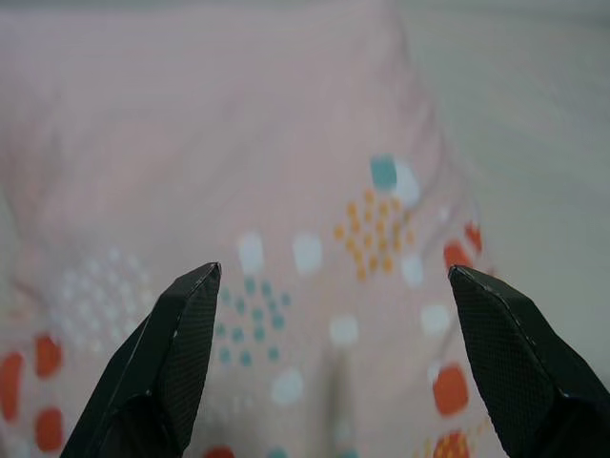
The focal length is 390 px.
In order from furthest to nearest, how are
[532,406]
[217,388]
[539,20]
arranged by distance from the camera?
1. [539,20]
2. [217,388]
3. [532,406]

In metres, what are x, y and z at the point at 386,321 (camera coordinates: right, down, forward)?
(0.048, 0.056, 0.226)

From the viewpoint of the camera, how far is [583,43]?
2.746 ft

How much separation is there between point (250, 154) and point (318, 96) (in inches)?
2.77

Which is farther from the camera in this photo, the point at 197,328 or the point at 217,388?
the point at 217,388

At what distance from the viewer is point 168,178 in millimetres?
237

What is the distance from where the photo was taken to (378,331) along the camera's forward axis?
22.4 centimetres

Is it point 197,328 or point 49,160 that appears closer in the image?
point 197,328

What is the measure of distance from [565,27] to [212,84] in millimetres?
924

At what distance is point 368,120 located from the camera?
0.891ft

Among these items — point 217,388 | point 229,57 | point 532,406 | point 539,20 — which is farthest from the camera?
point 539,20

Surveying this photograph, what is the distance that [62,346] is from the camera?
8.10 inches

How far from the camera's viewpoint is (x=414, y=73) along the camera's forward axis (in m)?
0.320

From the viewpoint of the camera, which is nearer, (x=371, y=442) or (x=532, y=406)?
(x=532, y=406)

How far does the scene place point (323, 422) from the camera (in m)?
0.210

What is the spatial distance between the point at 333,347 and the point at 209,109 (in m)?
0.173

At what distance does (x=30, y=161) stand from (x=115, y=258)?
96mm

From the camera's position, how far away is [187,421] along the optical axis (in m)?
0.081

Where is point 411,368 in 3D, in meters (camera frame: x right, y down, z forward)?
(0.062, 0.083, 0.224)

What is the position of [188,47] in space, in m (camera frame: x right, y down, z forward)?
(-0.086, -0.133, 0.288)

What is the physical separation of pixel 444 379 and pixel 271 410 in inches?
4.06

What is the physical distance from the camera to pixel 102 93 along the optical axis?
26.2 cm
